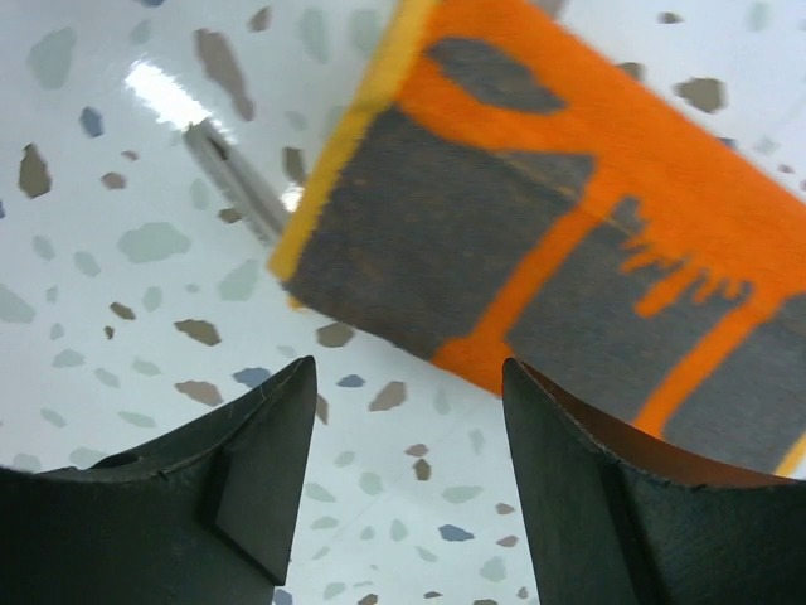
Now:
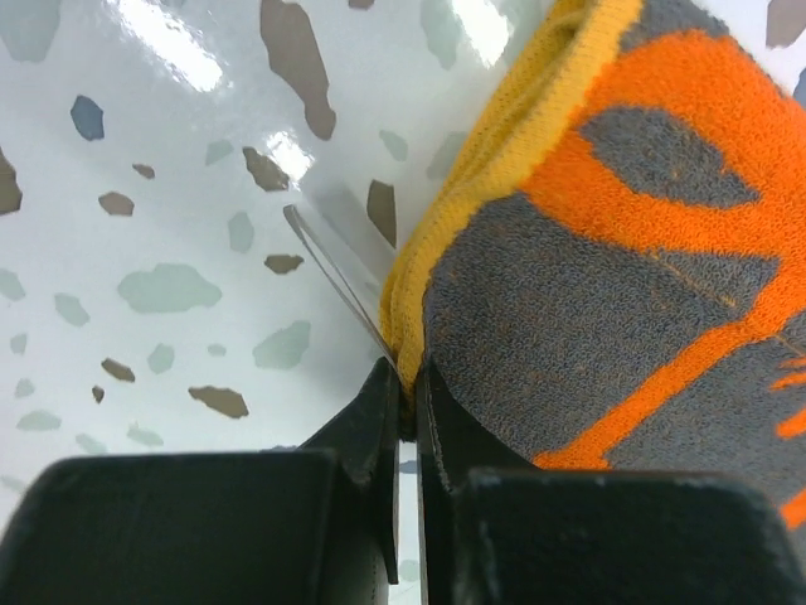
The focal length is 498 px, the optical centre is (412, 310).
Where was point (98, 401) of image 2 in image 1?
[110, 338]
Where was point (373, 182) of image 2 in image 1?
[284, 148]
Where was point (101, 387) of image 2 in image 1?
[111, 326]
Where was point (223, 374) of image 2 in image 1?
[198, 308]
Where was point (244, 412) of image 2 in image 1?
[218, 340]
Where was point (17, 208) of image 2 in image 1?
[48, 190]
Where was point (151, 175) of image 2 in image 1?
[135, 158]
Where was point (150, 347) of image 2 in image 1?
[144, 290]
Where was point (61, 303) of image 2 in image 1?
[79, 259]
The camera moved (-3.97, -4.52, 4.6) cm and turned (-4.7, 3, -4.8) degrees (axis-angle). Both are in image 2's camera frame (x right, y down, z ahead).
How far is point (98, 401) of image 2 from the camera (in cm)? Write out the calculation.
Match in image 1: (110, 338)
Lens distortion: small
Corrected for the turn = (110, 338) rotated by (4.7, -3, 4.8) degrees = (73, 270)
Shift in y = 270 − 401 = -131 px
Pixels from centre = 270 − 310 = -40 px
Depth = (focal length × move down − pixels from centre × move ahead) ÷ shift = (498 × (-4.52) − (-40) × 4.6) ÷ (-131) = (-2250.96 − (-184)) ÷ (-131) = -2066.96 ÷ (-131) = 15.8 cm
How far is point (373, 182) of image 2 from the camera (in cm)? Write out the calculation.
Match in image 1: (284, 148)
Lens distortion: small
Corrected for the turn = (284, 148) rotated by (4.7, -3, 4.8) degrees = (268, 87)
Shift in x = 268 − 373 = -105 px
Pixels from centre = 268 − 412 = -144 px
Depth = (focal length × move right − pixels from centre × move ahead) ÷ shift = (498 × (-3.97) − (-144) × 4.6) ÷ (-105) = (-1977.06 − (-662.4)) ÷ (-105) = -1314.66 ÷ (-105) = 12.5 cm
